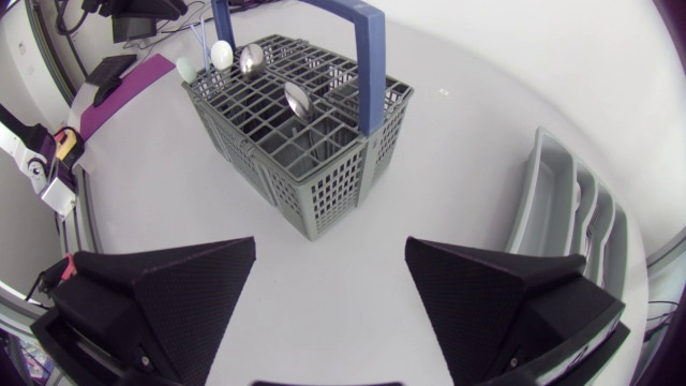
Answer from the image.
Please identify which of point (162, 192) and point (394, 19) is nearest the camera.

Closer: point (162, 192)

Checking: how far is point (383, 190) from my camera right now?

That's 288 mm.

is point (441, 31) more distant from the lens than point (373, 102)
Return a boolean.

True

